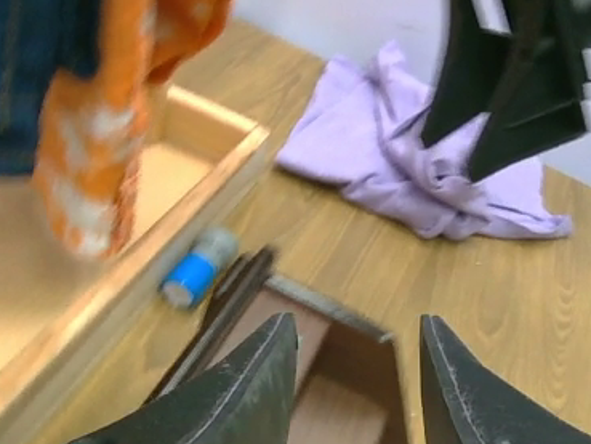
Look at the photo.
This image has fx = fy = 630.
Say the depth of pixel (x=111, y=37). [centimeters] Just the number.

31.0

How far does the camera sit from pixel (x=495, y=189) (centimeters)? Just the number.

70.4

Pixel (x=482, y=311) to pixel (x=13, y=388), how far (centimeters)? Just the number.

37.3

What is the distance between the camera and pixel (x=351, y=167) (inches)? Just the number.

24.7

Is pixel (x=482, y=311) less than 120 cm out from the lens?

Yes.

